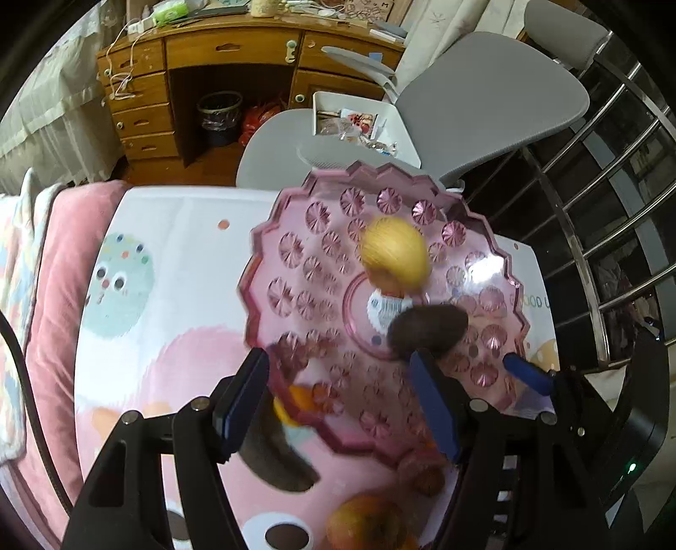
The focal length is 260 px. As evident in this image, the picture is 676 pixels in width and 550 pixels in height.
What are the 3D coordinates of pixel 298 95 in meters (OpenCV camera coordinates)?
(-0.142, -0.702, 0.759)

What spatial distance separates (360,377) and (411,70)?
2.711ft

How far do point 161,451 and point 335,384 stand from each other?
0.491 ft

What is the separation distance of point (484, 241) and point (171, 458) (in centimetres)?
39.1

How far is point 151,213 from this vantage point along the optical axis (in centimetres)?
23.9

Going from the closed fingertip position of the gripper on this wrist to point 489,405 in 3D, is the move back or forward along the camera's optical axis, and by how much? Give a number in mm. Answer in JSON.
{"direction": "back", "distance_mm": 59}

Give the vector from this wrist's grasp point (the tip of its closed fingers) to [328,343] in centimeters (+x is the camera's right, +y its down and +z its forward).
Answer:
(-0.6, 1.4, 9.3)

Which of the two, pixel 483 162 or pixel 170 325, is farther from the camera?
pixel 483 162

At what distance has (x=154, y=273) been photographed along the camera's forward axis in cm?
21.8

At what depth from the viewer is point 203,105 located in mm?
931

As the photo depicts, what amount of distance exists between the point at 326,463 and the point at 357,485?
0.04 m

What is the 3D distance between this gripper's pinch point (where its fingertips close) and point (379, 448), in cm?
8.2

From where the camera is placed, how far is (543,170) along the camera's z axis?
0.43 metres

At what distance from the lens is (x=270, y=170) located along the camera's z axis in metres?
0.55

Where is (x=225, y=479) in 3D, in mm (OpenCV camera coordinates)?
(-97, 169, 167)

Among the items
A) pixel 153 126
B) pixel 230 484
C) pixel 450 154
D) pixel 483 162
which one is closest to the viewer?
pixel 230 484

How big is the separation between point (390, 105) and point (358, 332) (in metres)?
0.71

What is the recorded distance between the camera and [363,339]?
247 mm

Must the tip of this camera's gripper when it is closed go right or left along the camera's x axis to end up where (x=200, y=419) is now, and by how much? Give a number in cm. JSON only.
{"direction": "left", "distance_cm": 4.2}

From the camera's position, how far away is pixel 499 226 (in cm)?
61.4

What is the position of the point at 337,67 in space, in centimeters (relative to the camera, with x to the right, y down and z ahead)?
(0.4, -75.2, 65.8)

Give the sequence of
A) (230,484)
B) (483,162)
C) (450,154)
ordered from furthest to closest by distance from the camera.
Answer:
(450,154), (483,162), (230,484)

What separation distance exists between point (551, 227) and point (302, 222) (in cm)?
57.2

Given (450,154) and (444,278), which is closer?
(444,278)

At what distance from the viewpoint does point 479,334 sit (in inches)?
9.59

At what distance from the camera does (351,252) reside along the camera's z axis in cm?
26.7

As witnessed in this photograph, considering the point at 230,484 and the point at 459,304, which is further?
the point at 459,304
